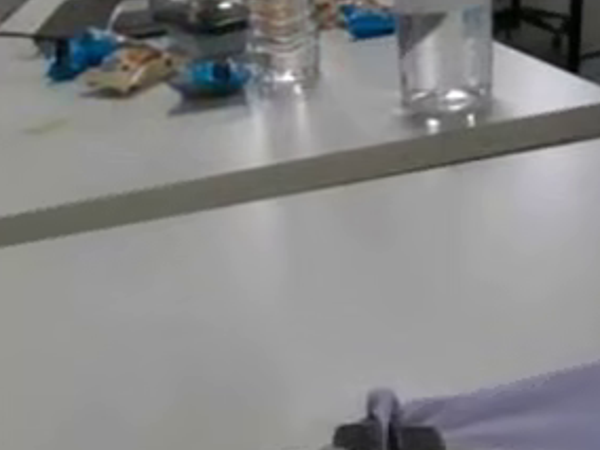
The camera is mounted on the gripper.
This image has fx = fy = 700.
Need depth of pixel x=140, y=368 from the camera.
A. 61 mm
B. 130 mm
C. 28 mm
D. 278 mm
D. 278 mm
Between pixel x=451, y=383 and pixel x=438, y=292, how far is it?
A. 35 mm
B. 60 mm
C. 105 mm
B. 60 mm
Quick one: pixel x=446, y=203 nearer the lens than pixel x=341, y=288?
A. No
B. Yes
A. No
